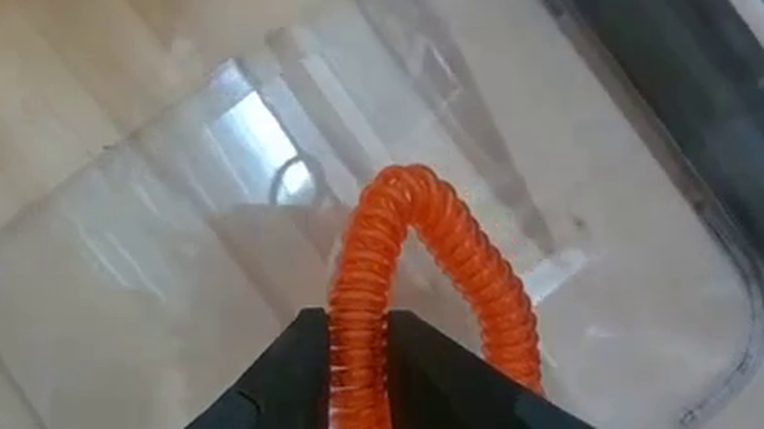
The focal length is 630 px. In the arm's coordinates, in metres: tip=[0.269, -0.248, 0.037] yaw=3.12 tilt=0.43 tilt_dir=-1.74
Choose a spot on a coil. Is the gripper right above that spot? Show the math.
Coil: pixel (357, 308)
Going straight down, the gripper lands at: (360, 329)
Offset right in the picture: about 0.000 m
Offset up in the picture: about 0.004 m
Picture right, in the arm's axes = (cos(yaw), sin(yaw)) = (cos(3.12), sin(3.12)) = (-1.000, 0.022)
Picture up, in the arm's axes = (-sin(yaw), cos(yaw)) = (-0.022, -1.000)
Move = offset right * picture right + offset up * picture up = 0.000 * (-1.000, 0.022) + 0.004 * (-0.022, -1.000) = (0.000, -0.004) m
Goal = tip + move = (0.269, -0.248) + (0.000, -0.004) = (0.269, -0.252) m
Distance to move = sqrt(0.000^2 + (-0.004)^2) = 0.004 m
Lined up (within 0.02 m)? 0.004 < 0.02, so yes
